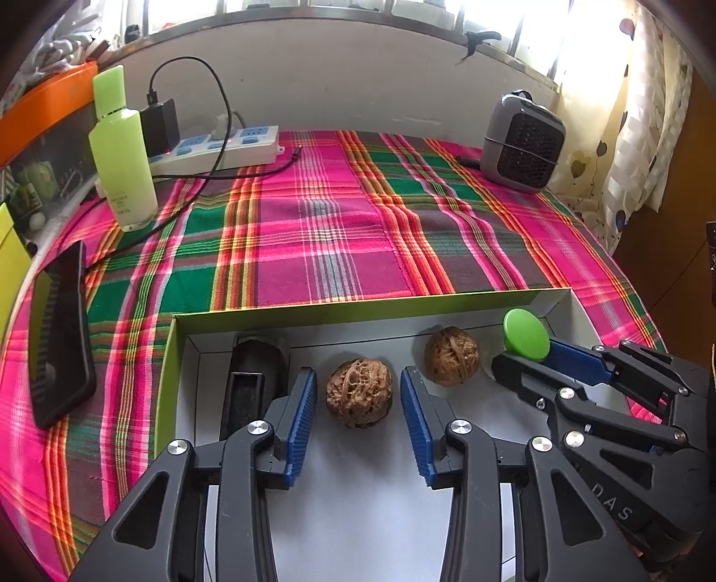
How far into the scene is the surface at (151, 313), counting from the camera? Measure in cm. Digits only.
14.0

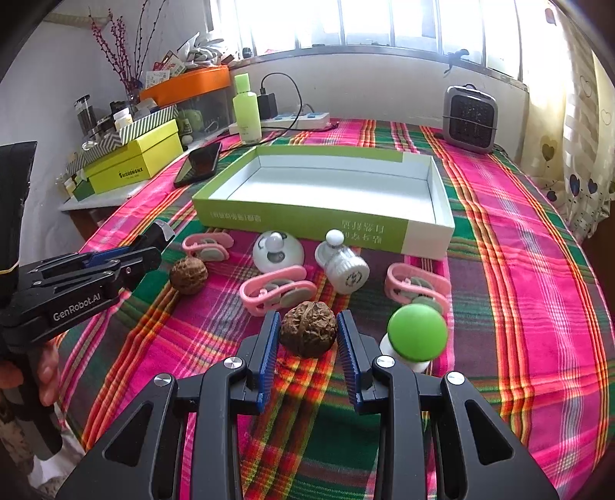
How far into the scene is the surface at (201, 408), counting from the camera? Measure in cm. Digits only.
5.4

